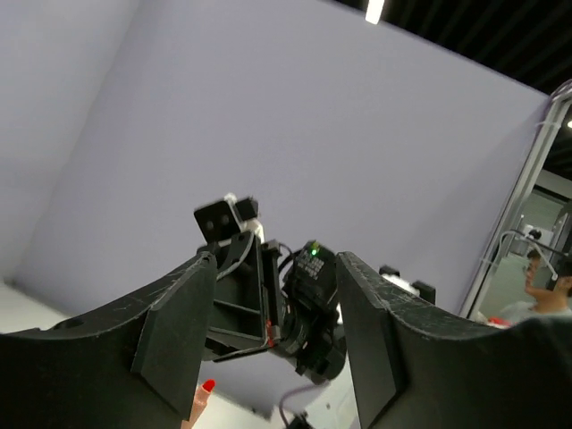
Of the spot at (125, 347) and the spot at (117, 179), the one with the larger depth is the spot at (117, 179).
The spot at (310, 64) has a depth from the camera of 82.2 cm.
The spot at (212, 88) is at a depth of 84.1 cm.
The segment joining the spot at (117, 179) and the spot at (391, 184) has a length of 66.1 cm.
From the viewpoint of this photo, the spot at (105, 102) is 86.3 cm away.
